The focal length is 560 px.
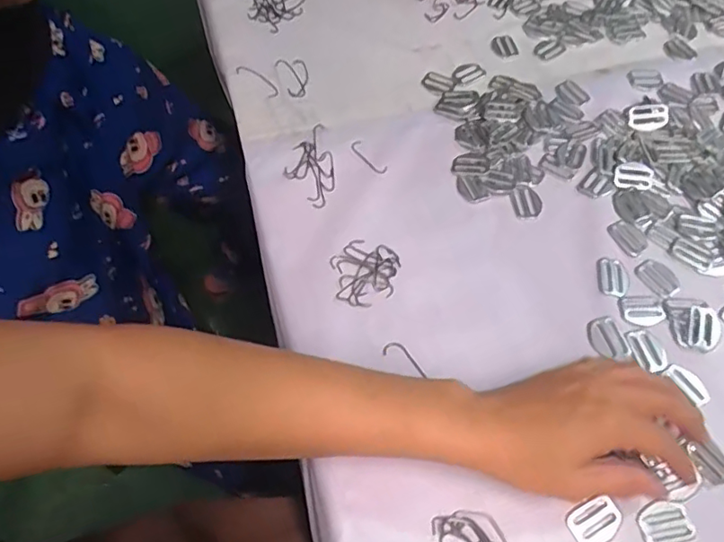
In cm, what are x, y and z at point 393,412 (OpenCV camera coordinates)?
(1.8, 7.8, 30.7)

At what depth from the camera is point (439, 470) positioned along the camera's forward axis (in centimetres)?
36.3

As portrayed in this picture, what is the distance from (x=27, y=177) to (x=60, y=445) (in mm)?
354

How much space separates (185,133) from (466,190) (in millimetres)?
430

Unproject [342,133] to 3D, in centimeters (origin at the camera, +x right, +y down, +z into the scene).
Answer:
(-1.8, -12.5, 50.9)

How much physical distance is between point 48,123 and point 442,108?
390 millimetres

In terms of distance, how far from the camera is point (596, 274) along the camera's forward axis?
0.433 m

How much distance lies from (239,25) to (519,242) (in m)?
0.363

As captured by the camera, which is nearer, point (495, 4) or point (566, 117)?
point (566, 117)

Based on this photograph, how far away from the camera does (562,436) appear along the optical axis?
30.4 centimetres

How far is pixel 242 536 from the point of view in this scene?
42.6 cm

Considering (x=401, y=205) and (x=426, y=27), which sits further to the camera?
(x=426, y=27)

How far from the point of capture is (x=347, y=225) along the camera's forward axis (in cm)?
45.3

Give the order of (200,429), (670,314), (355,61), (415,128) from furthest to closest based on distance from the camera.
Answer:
(355,61), (415,128), (670,314), (200,429)

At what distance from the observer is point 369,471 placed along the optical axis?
360 millimetres

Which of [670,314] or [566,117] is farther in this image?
[566,117]

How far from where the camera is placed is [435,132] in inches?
19.83

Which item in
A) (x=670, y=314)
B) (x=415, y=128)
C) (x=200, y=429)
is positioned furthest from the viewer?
(x=415, y=128)

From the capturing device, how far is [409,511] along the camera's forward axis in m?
0.348

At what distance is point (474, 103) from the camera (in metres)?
0.516

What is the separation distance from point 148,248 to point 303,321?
0.359 meters

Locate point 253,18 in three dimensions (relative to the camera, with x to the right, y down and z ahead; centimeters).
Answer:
(-11.2, -26.2, 57.9)

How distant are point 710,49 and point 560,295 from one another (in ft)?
1.140
